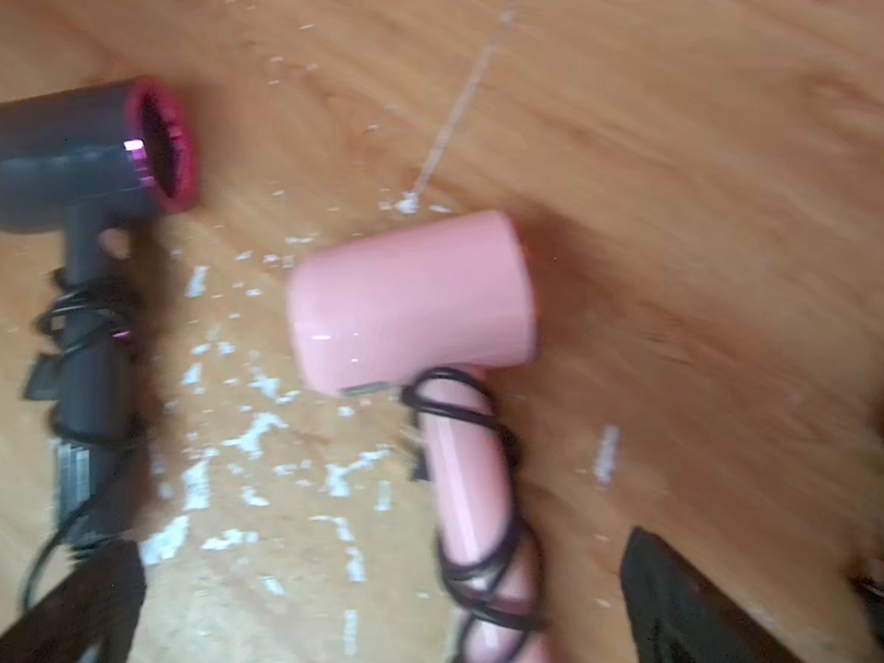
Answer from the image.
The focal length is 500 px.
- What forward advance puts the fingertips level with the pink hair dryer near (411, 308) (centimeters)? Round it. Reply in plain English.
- The axial distance from the jaws to the pink hair dryer near (411, 308) is 14 centimetres.
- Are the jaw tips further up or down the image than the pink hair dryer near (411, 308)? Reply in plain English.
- In the image, the jaw tips appear further down.
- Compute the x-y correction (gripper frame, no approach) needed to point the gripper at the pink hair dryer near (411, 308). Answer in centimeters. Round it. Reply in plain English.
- The sideways and vertical offset from the gripper's axis to the pink hair dryer near (411, 308) is 1 centimetre to the right and 3 centimetres down.
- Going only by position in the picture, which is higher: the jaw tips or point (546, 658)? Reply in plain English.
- In the picture, the jaw tips appear higher than point (546, 658).
